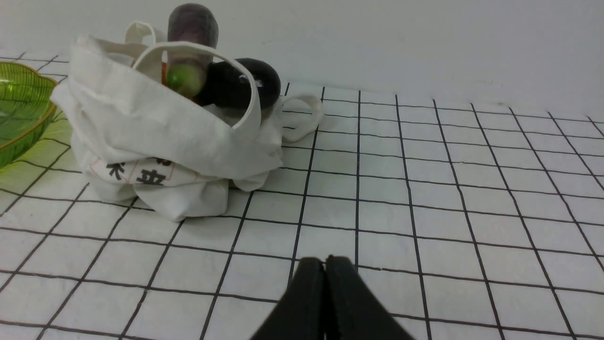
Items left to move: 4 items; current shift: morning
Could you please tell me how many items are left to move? 4 items
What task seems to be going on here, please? Possibly packing or unpacking a bag.
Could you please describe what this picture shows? A white cloth bag holding dark, eggplant-like items sits on a white surface with a black grid, with part of a green dish at the left and a dark gripper at the bottom.
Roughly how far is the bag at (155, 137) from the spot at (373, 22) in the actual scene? 35.8 cm.
